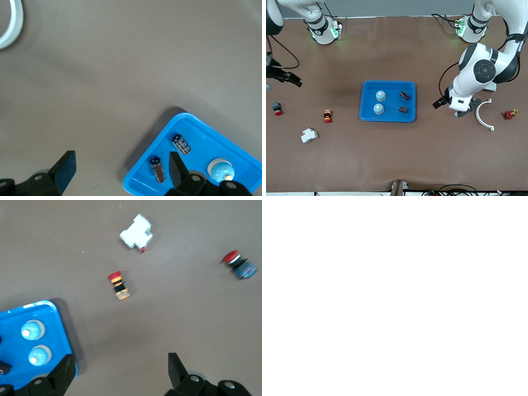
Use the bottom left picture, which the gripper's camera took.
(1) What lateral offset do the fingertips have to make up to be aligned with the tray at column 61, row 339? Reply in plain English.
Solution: The side-to-side move that centers the gripper on the tray at column 61, row 339 is 21.4 centimetres left.
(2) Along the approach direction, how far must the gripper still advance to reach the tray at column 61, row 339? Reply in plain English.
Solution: The forward distance from the fingertips along the gripper's pointing direction to the tray at column 61, row 339 is 33.6 centimetres.
